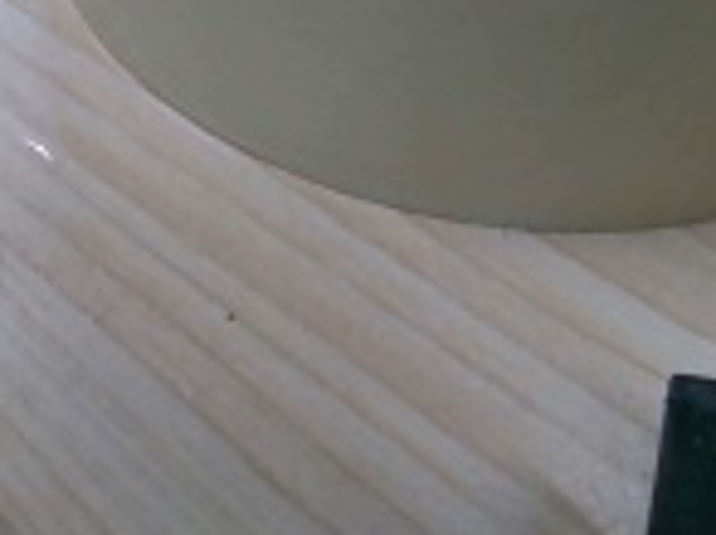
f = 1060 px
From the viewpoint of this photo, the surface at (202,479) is 4.2in away.
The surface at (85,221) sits 4.9in from the camera.
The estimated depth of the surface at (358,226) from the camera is 5.1in.
